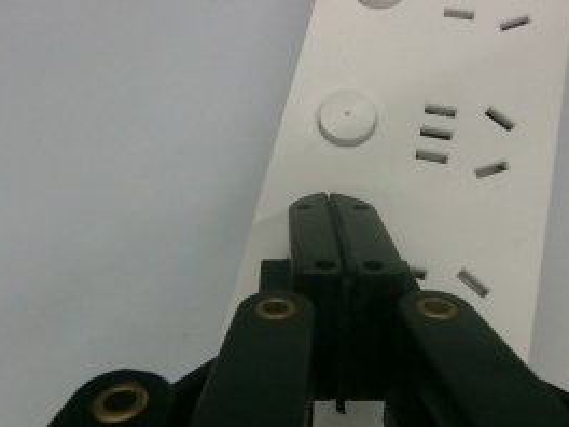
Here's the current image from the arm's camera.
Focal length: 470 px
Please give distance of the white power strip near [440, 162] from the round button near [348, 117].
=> 25mm
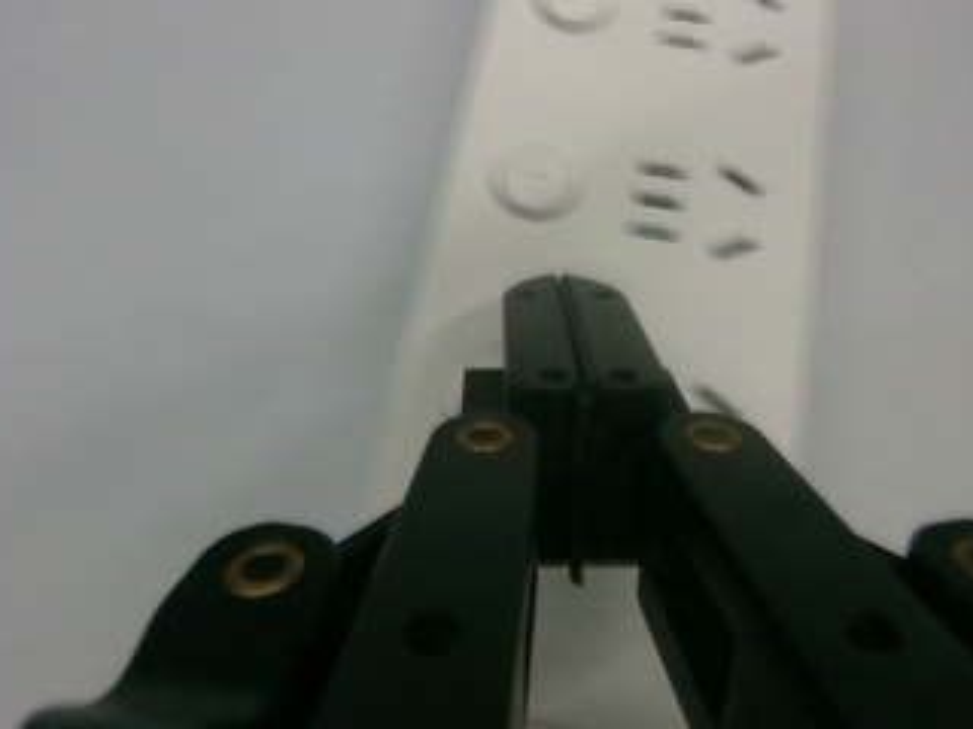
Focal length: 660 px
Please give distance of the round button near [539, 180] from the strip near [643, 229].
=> 24mm
